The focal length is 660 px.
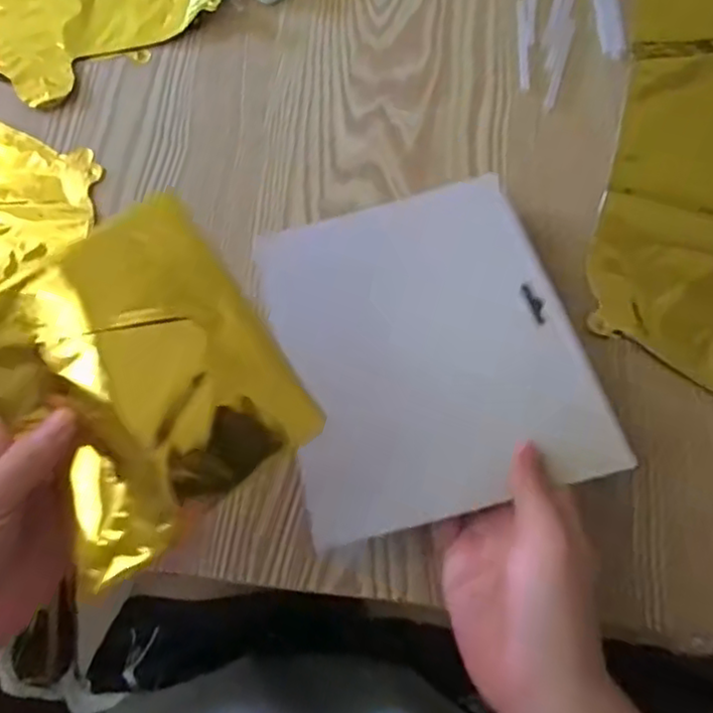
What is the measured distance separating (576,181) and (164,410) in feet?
1.026

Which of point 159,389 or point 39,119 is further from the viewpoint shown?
point 39,119

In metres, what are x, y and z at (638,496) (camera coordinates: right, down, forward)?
(0.157, 0.074, 0.410)

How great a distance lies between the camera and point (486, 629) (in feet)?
1.121

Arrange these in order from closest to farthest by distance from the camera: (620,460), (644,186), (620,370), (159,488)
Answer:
(159,488) < (620,460) < (620,370) < (644,186)

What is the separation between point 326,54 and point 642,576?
1.265 ft

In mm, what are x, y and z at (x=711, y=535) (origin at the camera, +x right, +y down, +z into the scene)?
(194, 93, 411)

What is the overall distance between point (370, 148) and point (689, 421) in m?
0.258

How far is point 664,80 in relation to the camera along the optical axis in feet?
1.521

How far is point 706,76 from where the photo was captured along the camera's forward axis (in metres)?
0.456

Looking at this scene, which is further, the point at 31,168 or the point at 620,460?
the point at 31,168

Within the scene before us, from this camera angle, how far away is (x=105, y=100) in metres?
0.443

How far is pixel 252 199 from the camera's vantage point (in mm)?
432

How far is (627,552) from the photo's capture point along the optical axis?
40.5 cm

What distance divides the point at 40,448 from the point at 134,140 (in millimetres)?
238

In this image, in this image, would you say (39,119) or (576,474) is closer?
(576,474)

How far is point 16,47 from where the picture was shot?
44.1 cm

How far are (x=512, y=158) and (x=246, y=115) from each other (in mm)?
189

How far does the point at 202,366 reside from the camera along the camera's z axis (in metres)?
0.308

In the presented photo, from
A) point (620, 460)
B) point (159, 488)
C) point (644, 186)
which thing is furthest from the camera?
point (644, 186)

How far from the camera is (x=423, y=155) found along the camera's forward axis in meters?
0.445

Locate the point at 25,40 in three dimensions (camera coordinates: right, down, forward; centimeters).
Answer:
(-25.0, -23.7, 44.2)

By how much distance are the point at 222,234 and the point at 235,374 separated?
5.78 inches
